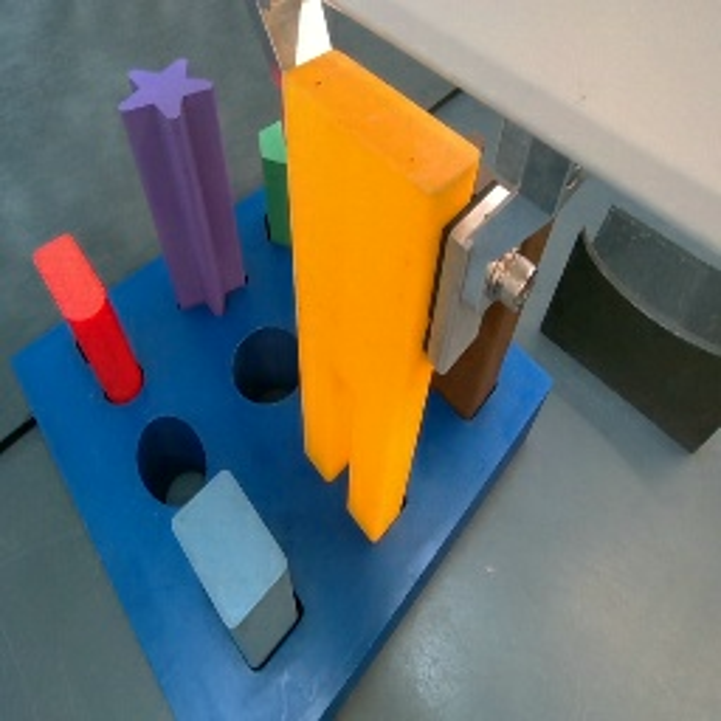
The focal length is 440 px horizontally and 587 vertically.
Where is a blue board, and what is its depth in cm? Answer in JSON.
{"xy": [350, 592], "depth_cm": 20.1}
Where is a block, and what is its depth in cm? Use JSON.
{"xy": [229, 547], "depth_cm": 15.8}
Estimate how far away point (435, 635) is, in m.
0.241
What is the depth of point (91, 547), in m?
0.257
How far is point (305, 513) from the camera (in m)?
0.218
